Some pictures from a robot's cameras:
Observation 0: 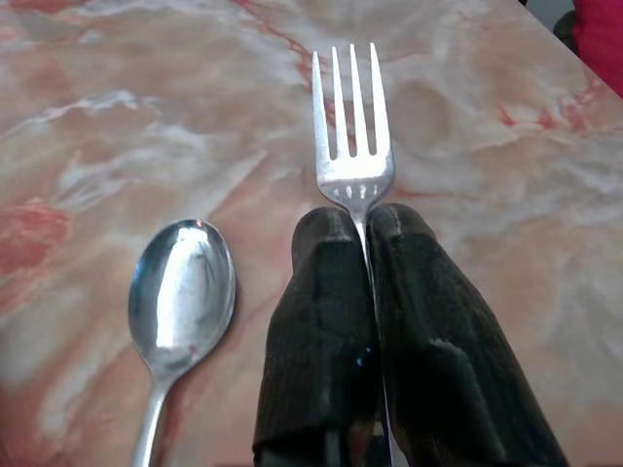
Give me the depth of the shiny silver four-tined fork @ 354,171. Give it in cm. 11.8 centimetres
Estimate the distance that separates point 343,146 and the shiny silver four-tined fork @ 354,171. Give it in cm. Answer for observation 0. 1.3 centimetres
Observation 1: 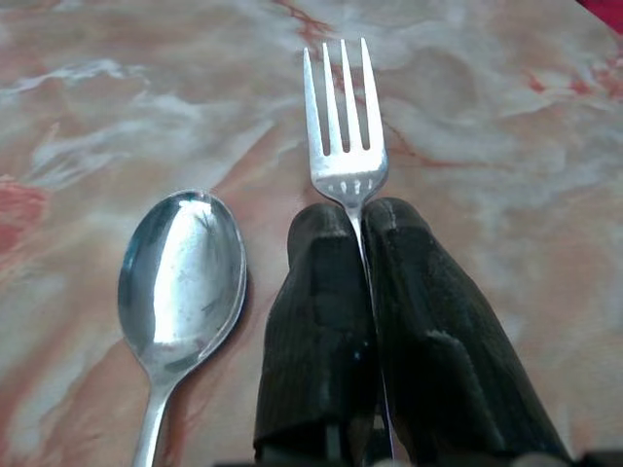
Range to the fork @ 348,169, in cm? 12.7 centimetres
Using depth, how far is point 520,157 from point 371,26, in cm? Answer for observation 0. 17.8 centimetres
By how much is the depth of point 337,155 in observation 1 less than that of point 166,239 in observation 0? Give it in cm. 2.4 centimetres
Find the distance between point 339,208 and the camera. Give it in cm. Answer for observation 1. 10.3 centimetres
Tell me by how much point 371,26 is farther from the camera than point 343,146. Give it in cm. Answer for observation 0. 19.7 centimetres
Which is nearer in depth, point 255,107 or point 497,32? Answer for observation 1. Point 255,107
